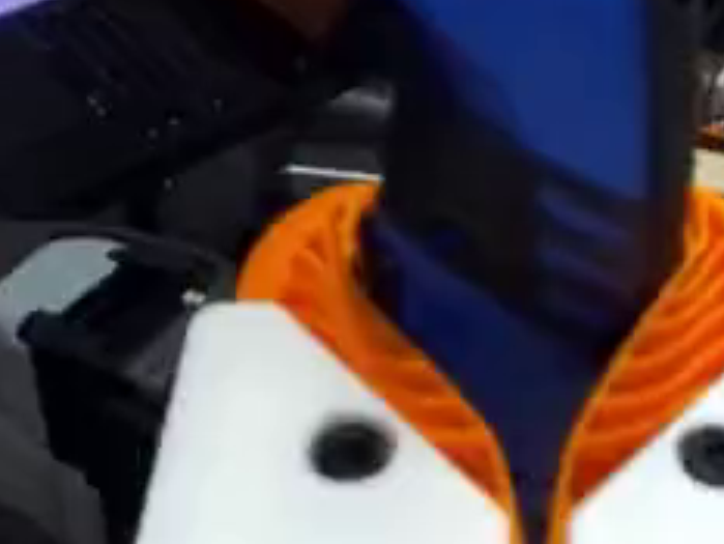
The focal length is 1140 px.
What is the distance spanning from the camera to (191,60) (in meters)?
0.93

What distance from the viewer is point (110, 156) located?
84.8 cm

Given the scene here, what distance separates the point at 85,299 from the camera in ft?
1.38

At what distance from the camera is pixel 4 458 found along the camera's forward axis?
1.557 feet

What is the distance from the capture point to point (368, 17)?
880 millimetres

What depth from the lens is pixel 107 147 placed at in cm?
85.9

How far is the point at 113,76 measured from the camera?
36.64 inches

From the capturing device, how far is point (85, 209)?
82.7cm

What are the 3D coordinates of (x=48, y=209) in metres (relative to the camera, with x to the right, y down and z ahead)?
(-0.214, -0.045, 0.815)

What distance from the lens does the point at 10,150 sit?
0.87m
